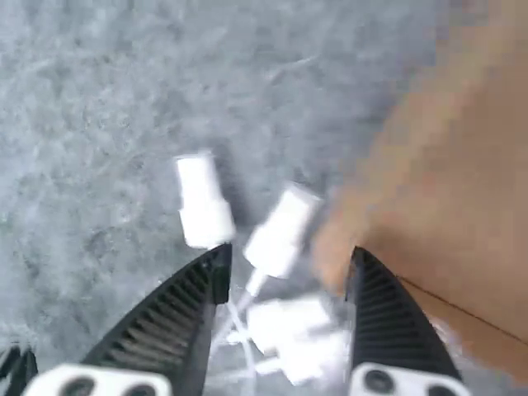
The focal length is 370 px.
### What's your best estimate of how long the tops at [279, 235] is, in centimeters? No need to be exact. Reply in plain English.
The longest side of the tops at [279, 235] is approximately 5 cm.

### Quick one: is the tops at [279, 235] under 4 cm wide? True or false?
True.

### what is distance between the box at [445, 181] and the tops at [279, 235]
[centimeters] No need to be exact. Reply in plain English.
The real-world distance between the box at [445, 181] and the tops at [279, 235] is approximately 9 cm.

